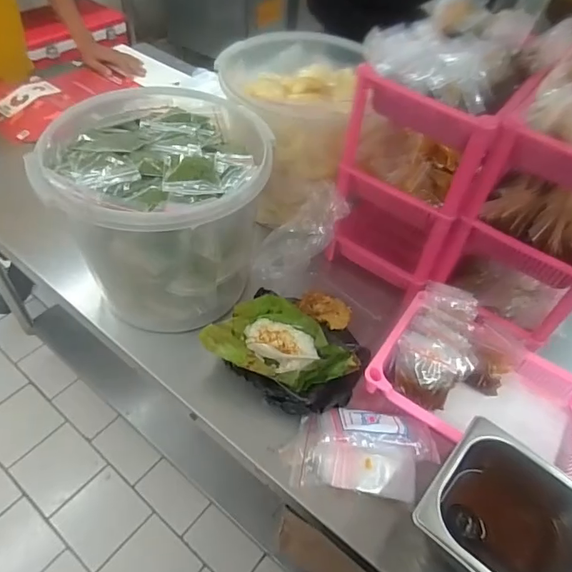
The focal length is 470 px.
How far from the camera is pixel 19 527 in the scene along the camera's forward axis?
120.9 cm

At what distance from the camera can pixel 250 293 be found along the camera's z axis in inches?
31.00

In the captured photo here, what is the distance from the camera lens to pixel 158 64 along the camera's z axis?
1199 mm

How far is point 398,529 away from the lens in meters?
0.574

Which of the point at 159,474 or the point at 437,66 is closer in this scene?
the point at 437,66

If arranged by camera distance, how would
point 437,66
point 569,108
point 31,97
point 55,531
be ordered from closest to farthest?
point 569,108
point 437,66
point 31,97
point 55,531

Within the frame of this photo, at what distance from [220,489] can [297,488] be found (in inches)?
27.76

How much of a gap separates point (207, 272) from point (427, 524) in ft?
1.304

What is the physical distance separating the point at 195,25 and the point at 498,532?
2.415 metres

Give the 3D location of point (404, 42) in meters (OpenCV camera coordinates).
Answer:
(0.159, -0.327, 0.627)

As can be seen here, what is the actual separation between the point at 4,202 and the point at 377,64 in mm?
855

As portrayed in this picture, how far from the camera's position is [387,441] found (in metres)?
0.587

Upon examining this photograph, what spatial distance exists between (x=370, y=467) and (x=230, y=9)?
2.182m

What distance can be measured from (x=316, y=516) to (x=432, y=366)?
0.247m

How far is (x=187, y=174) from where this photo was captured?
58.0 cm

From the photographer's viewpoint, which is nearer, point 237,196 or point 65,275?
point 237,196

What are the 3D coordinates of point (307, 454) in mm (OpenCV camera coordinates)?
(28, 216, 607)

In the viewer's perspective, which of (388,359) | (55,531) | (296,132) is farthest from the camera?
(55,531)

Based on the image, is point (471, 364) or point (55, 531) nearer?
point (471, 364)

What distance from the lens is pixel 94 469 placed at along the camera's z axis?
1277 millimetres

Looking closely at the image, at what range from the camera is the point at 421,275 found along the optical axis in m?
0.738

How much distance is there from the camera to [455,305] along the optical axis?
704 millimetres

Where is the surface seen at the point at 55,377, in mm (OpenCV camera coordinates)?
(-694, 276, 1425)
